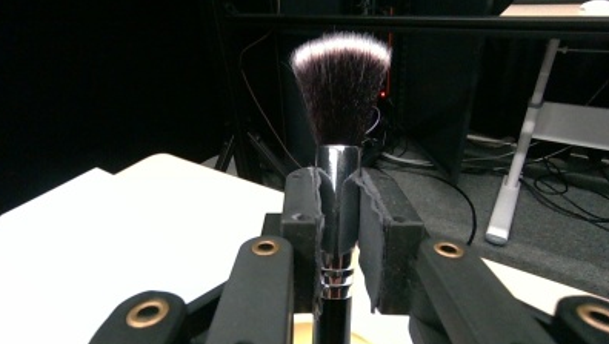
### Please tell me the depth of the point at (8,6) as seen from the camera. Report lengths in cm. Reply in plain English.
Looking through the camera, the point at (8,6) is about 70.7 cm away.

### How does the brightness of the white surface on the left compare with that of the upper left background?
The white surface is very bright and appears washed out, whereas the upper left background is almost entirely black.

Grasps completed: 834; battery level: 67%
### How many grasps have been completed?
A total of 834 grasps have been completed.

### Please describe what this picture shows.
A black gripper holds a makeup brush upright near a white surface, with a dark background containing cables, a grey floor and a pale metal furniture leg.

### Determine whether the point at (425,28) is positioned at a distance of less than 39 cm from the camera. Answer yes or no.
No.

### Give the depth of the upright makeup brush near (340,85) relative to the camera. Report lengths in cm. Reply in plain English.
Seen from the camera, the upright makeup brush near (340,85) lies at a depth of 7.8 cm.

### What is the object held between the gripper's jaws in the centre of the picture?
It is a makeup brush.

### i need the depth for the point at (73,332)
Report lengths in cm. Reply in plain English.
The depth of the point at (73,332) is 26.3 cm.

